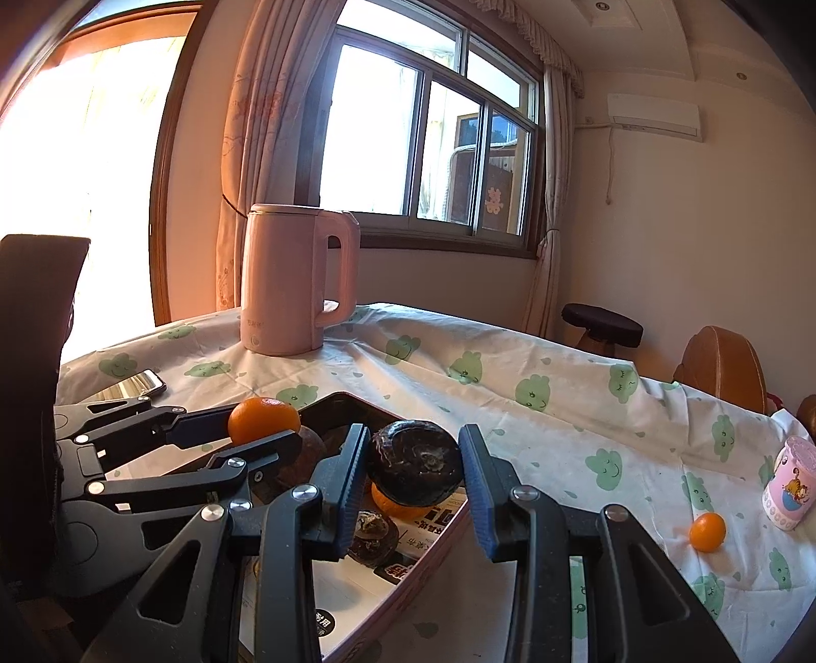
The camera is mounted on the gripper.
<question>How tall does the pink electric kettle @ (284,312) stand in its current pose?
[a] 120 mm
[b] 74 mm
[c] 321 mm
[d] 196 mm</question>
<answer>[d]</answer>
